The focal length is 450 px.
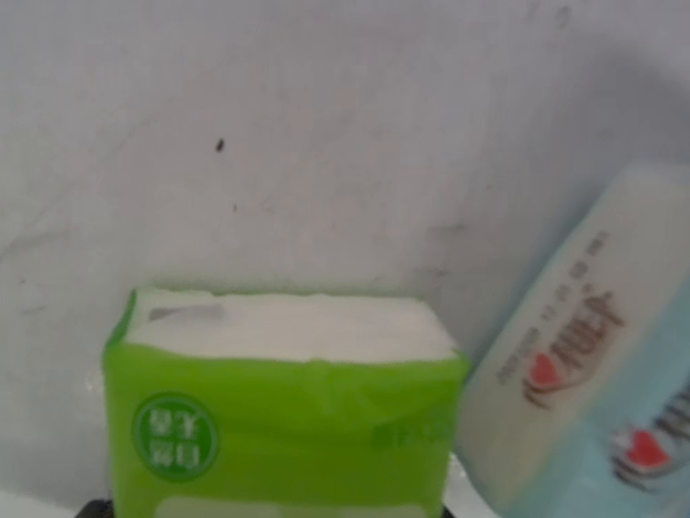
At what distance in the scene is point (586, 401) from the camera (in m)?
0.078

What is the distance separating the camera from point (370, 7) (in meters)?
0.070

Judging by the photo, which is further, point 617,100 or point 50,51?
point 617,100

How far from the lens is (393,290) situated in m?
0.085

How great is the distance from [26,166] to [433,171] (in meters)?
0.067

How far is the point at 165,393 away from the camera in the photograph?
0.058 m

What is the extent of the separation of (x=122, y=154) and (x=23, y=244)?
23 millimetres

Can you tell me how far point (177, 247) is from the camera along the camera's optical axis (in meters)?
0.074

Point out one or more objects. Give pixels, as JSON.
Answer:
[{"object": "green packet", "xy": [279, 413]}]

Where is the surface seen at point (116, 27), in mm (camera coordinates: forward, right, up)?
(62, -34, 33)

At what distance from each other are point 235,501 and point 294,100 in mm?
57

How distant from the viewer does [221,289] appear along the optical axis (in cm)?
7.8

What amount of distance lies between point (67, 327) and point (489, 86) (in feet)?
0.264

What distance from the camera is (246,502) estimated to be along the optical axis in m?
0.064

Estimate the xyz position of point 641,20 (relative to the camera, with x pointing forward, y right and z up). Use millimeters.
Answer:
(78, 42, 33)

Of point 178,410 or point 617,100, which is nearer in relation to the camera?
point 178,410

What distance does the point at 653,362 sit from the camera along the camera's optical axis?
0.074m
